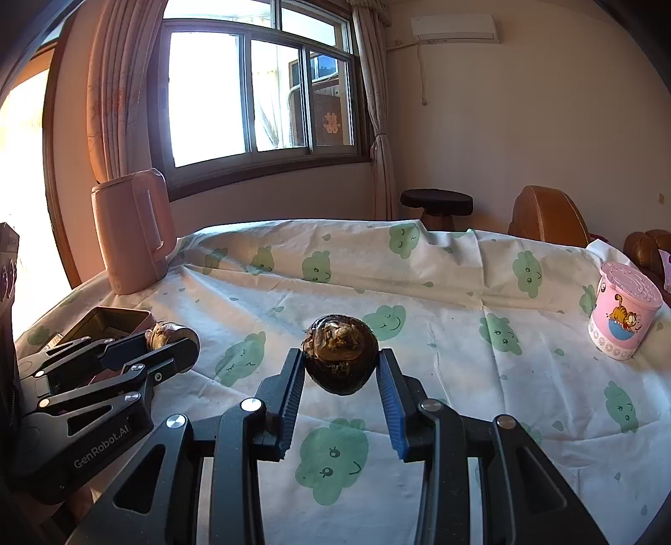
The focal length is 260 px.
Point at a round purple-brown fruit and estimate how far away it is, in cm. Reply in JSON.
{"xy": [339, 347], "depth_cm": 11.1}
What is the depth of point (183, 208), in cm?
103.8
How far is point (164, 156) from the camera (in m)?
0.869
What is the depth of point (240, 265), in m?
0.381
